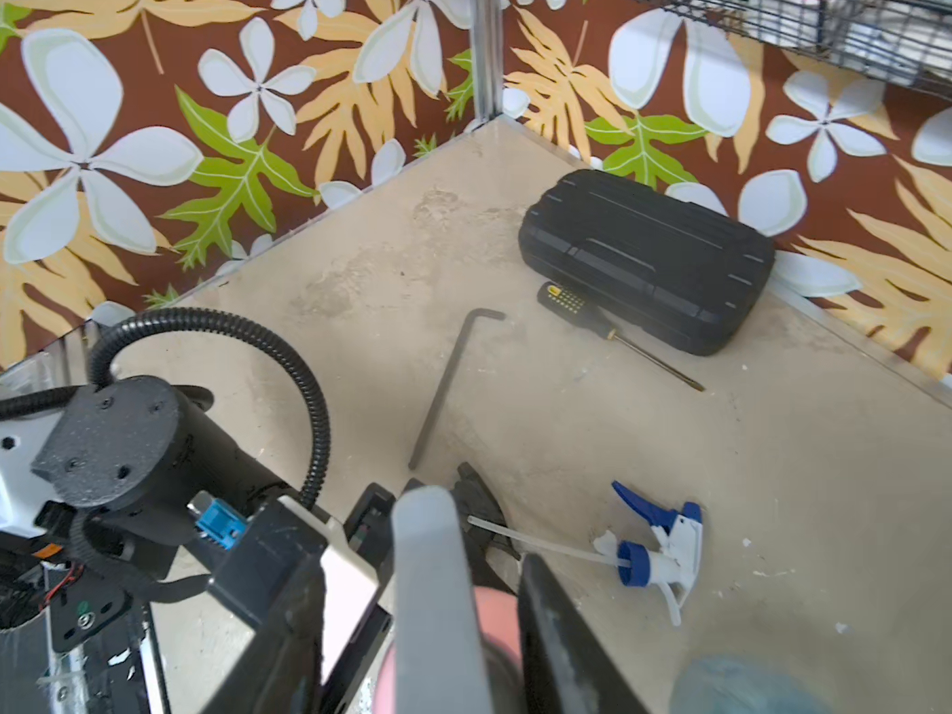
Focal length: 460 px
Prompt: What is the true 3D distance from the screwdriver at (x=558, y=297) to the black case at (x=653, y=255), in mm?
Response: Around 105 millimeters.

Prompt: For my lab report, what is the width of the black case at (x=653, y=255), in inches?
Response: Around 5.6 inches.

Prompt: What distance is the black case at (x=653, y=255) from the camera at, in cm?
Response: Around 48.1 centimeters.

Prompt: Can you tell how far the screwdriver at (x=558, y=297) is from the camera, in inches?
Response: Around 20.8 inches.

